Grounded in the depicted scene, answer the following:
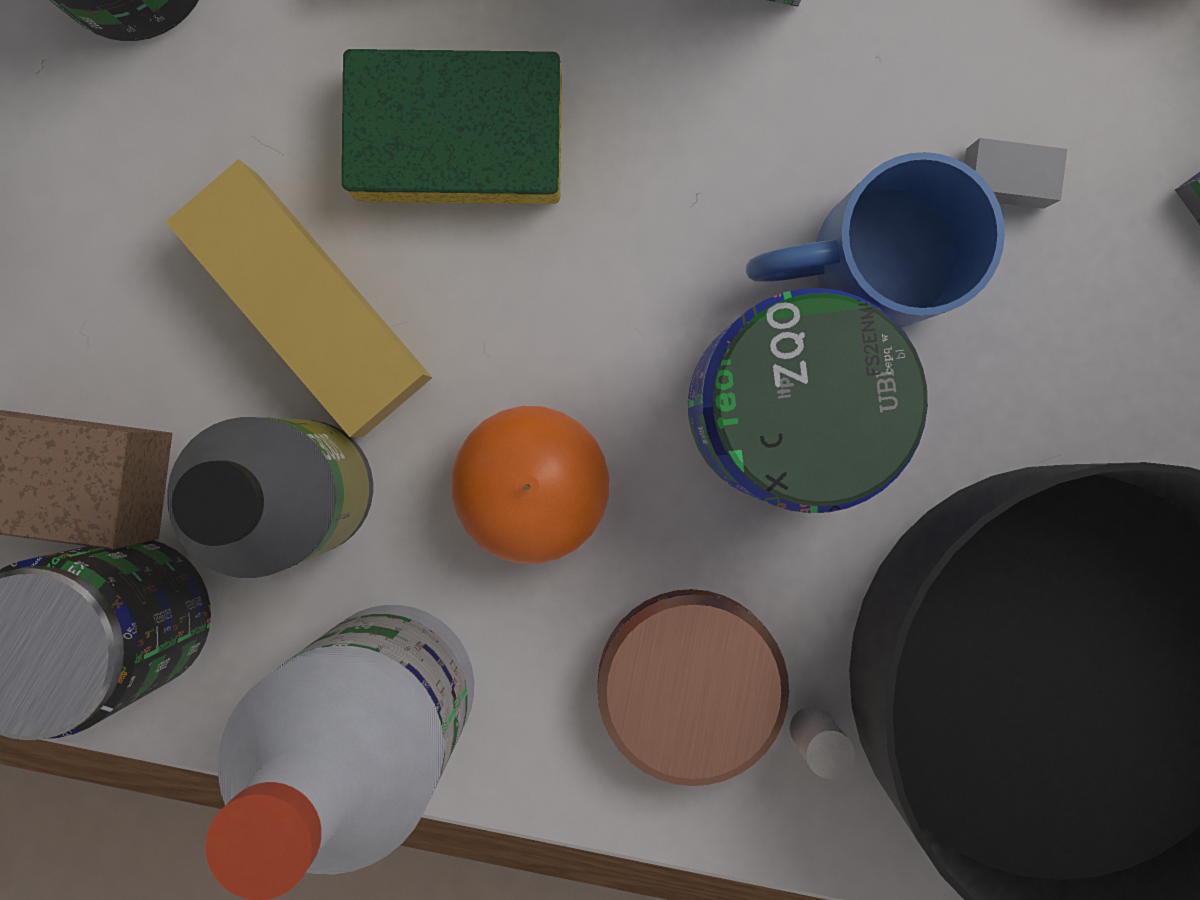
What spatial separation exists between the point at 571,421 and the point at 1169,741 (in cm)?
31.3

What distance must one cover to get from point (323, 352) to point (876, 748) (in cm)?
29.1

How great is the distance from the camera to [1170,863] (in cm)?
75.4

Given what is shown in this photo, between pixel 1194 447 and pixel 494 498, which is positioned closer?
pixel 494 498

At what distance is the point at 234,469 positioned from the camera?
1.928 feet

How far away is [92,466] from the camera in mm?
696

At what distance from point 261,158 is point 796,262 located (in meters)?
0.26

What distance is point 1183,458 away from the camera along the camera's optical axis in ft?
2.53

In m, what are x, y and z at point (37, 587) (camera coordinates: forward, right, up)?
(0.623, -0.210, -0.051)

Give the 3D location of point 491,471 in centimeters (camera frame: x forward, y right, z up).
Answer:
(70.9, -4.6, -0.9)

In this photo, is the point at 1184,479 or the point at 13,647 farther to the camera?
the point at 1184,479

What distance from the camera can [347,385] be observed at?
728 mm

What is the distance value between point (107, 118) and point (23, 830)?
0.66 meters

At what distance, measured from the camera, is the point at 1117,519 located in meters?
0.77

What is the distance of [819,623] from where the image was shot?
77.1cm

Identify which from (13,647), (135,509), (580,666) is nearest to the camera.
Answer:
(13,647)

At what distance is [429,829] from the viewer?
54.83 inches
